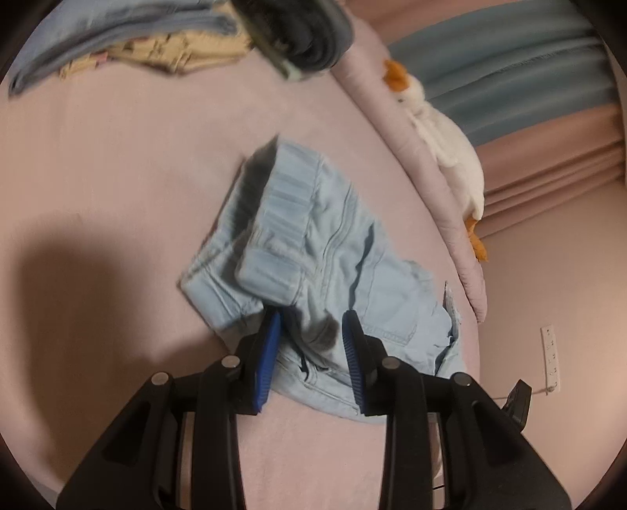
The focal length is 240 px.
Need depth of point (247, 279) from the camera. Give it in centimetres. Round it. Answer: ~11 cm
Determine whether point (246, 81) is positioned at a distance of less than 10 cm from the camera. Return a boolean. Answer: false
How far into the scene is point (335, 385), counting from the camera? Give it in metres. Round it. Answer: ~0.14 m
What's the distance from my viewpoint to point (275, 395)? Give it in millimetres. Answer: ~126 mm
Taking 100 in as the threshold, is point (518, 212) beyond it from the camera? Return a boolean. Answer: false
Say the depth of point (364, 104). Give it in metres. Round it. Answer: ~0.44 m
